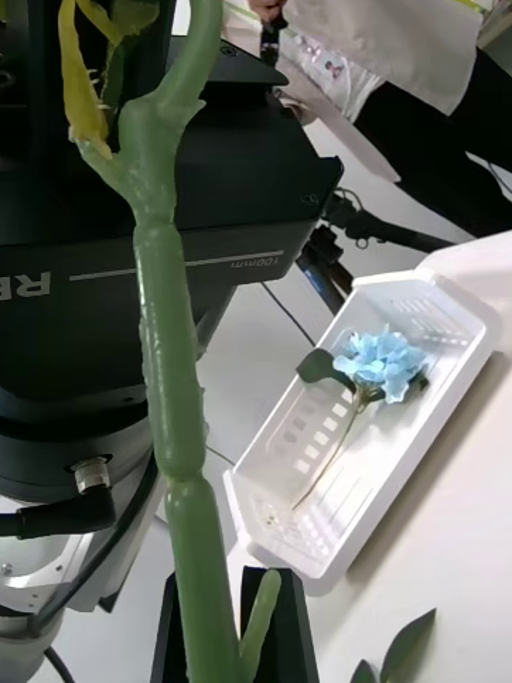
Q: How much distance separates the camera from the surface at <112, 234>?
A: 3.8 in
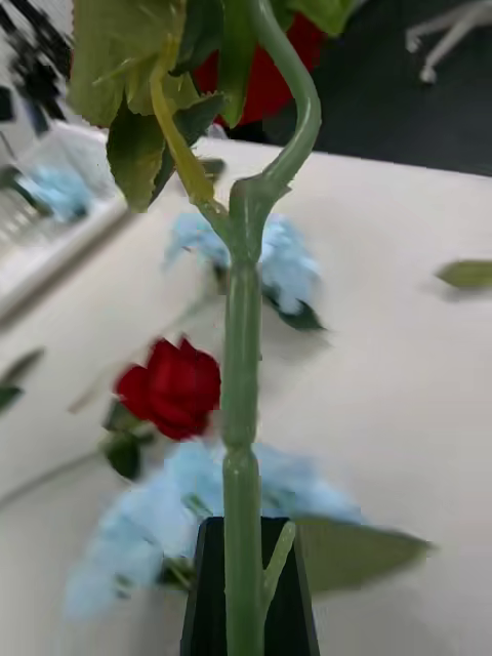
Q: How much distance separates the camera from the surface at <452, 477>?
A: 10.3 in
